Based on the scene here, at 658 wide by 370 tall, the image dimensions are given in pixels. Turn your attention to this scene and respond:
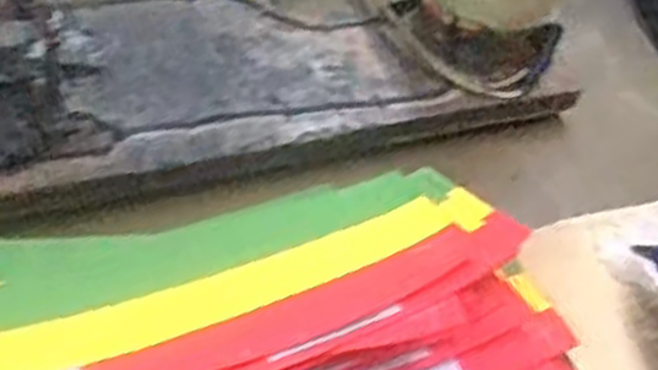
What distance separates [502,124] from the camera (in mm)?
519

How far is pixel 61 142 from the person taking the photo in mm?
445

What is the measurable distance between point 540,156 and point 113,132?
0.229 m

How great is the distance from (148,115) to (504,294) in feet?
0.638

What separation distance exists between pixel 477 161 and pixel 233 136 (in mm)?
131

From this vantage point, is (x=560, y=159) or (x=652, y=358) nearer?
(x=652, y=358)

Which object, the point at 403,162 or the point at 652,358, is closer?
the point at 652,358

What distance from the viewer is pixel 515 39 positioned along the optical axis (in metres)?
0.520

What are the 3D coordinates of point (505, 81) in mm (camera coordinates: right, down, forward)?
(95, -56, 517)

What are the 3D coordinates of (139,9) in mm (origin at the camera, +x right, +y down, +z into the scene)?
(-106, -98, 530)

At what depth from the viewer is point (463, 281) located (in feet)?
1.302

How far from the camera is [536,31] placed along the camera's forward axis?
0.515m

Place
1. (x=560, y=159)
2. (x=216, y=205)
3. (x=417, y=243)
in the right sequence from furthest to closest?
(x=560, y=159), (x=216, y=205), (x=417, y=243)

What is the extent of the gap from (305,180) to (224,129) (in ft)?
0.158

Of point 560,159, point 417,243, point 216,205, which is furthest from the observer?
point 560,159

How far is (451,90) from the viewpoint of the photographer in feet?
1.685

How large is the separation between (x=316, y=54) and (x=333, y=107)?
0.049 m

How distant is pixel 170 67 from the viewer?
50.3 cm

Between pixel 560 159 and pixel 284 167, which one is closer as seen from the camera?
pixel 284 167

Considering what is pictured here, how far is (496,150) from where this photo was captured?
0.515 metres

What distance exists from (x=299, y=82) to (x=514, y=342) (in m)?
0.181

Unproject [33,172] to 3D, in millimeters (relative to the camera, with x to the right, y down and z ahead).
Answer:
(-137, -6, 436)

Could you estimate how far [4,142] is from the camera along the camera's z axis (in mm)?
436
